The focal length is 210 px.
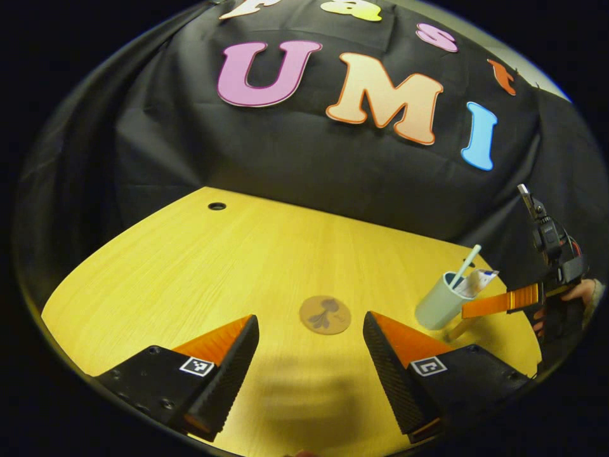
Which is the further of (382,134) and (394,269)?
(382,134)

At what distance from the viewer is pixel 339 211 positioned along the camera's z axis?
0.640 metres

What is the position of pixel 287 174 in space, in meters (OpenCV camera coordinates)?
(-0.052, -0.183, 0.591)

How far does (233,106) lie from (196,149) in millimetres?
198

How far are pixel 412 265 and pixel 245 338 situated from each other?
1.533ft

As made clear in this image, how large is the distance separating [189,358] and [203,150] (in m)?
0.660

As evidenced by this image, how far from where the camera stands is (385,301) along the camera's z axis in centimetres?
32.7

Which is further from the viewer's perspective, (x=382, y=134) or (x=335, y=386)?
(x=382, y=134)

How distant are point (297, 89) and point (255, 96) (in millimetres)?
119

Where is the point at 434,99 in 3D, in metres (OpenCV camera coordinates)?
(0.417, -0.486, 0.431)

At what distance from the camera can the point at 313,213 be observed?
0.623 meters

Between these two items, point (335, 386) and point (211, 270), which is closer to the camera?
point (335, 386)

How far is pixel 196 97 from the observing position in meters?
0.454

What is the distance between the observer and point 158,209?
0.606m

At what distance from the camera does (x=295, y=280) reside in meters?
0.340

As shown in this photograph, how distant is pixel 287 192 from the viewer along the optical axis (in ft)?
2.032

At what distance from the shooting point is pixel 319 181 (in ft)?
1.954

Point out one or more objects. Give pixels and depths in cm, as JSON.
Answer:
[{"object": "round brown coaster", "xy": [325, 313], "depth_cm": 28.2}, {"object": "cup", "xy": [436, 306], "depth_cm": 24.7}, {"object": "desktop", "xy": [193, 266], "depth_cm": 31.1}]
